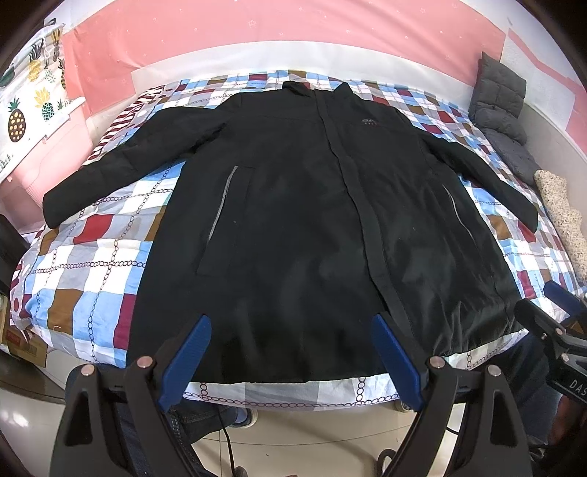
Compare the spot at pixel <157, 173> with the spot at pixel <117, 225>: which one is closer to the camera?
spot at pixel <117, 225>
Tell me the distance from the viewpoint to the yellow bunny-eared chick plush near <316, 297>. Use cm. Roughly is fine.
not in view
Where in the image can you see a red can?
not in view
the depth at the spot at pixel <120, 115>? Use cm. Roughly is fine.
52
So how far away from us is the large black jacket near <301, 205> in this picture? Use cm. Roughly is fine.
27
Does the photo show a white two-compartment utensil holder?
no
